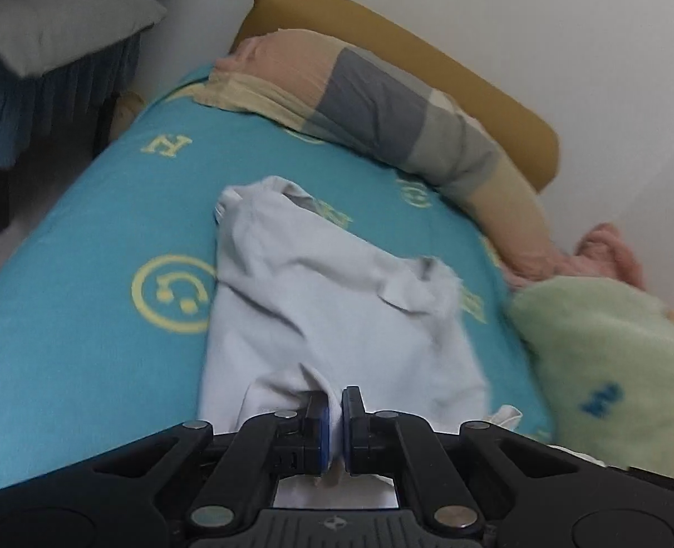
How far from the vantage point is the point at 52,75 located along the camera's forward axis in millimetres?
533

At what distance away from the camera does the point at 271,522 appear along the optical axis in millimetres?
57

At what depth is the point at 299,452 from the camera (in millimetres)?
95

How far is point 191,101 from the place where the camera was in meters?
0.48

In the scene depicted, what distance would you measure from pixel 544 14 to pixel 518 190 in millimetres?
518

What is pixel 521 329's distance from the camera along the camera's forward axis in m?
0.46

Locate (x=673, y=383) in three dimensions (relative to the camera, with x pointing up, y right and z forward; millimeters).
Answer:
(-112, 359, 324)

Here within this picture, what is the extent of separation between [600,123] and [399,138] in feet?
2.28

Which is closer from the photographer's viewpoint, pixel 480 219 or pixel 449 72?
pixel 480 219

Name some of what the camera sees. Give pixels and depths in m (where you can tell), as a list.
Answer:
- turquoise bed sheet (70, 265): 0.252 m
- striped pillow (388, 103): 0.547 m
- pale blue-white garment (332, 309)
- pink cloth (605, 254): 0.806 m
- grey cushion (54, 20): 0.439 m
- mustard headboard (404, 53): 0.764 m

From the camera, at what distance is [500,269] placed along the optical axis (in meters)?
0.57

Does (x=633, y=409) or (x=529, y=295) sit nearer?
(x=633, y=409)

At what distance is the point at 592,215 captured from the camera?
3.383 ft

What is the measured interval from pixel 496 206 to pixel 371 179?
0.22m

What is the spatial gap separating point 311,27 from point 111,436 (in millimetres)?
778

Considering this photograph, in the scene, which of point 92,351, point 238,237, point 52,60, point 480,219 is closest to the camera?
point 92,351

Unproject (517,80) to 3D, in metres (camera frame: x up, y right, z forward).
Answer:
(0.467, 0.433, 0.855)

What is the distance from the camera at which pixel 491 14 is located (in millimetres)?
770
